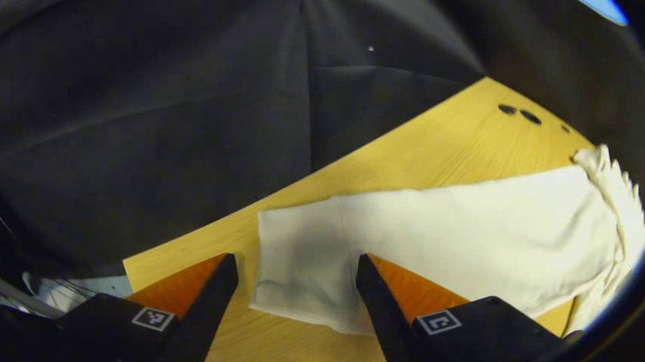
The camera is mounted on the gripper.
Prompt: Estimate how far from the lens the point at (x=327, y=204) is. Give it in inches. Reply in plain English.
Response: Seen from the camera, the point at (x=327, y=204) lies at a depth of 7.2in.

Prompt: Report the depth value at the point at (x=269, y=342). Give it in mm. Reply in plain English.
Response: The distance from the camera to the point at (x=269, y=342) is 117mm.

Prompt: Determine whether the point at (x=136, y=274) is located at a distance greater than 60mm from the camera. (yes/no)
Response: yes

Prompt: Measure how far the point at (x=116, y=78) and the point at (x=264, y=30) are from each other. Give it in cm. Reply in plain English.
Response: From the point at (x=116, y=78) to the point at (x=264, y=30) it is 33.6cm.

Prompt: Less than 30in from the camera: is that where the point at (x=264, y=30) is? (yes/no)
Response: yes

